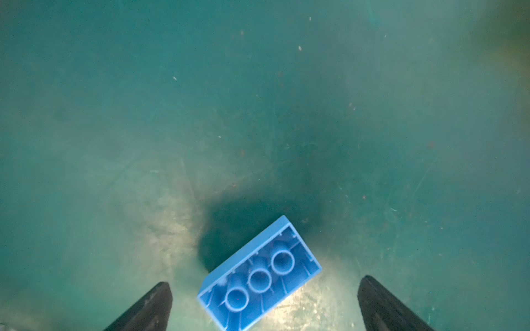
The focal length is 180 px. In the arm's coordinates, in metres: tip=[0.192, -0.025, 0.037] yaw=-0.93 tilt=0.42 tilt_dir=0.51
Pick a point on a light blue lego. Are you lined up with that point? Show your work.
Light blue lego: pixel (259, 278)
Where the gripper would land: (258, 276)
Error right in the picture ≈ 0.001 m
Error up in the picture ≈ -0.002 m
Picture right, in the arm's axes = (cos(yaw), sin(yaw)) = (cos(-0.93), sin(-0.93)) = (0.598, -0.802)
Picture up, in the arm's axes = (-sin(yaw), cos(yaw)) = (0.802, 0.598)
Move = error right × picture right + error up × picture up = 0.001 × (0.598, -0.802) + (-0.002) × (0.802, 0.598) = (-0.001, -0.002) m
Goal = tip + move = (0.192, -0.025) + (-0.001, -0.002) = (0.191, -0.027) m
Length of the move = √((-0.001)² + (-0.002)²) = 0.002 m
Lined up (within 0.02 m)? 0.002 < 0.02, so yes
